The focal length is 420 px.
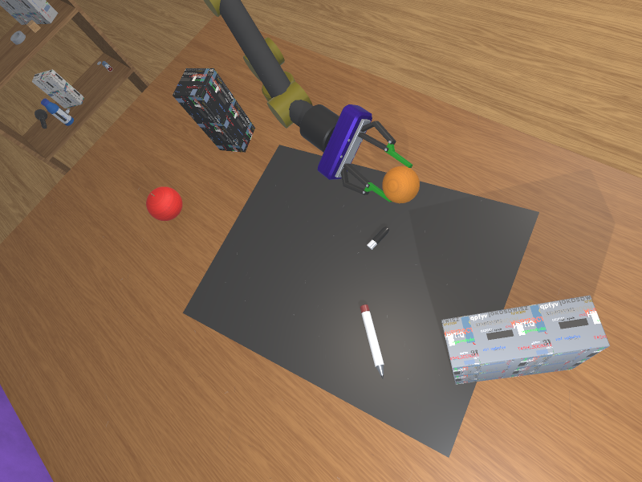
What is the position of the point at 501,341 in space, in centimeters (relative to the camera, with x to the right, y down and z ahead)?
(21.5, 11.9, 50.0)

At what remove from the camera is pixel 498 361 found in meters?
0.493

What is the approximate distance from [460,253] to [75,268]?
90.0cm

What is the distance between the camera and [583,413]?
2.001ft

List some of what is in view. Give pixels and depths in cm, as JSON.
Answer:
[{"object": "marker", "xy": [372, 339], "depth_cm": 72.9}, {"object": "plug", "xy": [378, 238], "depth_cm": 80.6}, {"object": "box", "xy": [524, 340], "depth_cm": 49.3}]

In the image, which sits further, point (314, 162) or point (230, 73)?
point (230, 73)

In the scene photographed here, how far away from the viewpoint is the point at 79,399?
34.66 inches

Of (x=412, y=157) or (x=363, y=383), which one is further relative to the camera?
(x=412, y=157)

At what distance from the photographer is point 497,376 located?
24.68 inches

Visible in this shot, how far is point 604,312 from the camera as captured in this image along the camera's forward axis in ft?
2.141

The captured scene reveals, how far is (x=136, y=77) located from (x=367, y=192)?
1.647 m

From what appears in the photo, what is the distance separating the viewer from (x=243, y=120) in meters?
0.992

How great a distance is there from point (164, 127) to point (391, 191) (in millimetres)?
732

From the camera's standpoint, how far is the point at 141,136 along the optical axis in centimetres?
116.2

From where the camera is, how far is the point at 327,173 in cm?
80.8

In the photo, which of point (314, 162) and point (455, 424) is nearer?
point (455, 424)

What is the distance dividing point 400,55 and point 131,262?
4.806ft

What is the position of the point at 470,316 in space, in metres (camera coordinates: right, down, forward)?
(0.186, 0.094, 0.521)
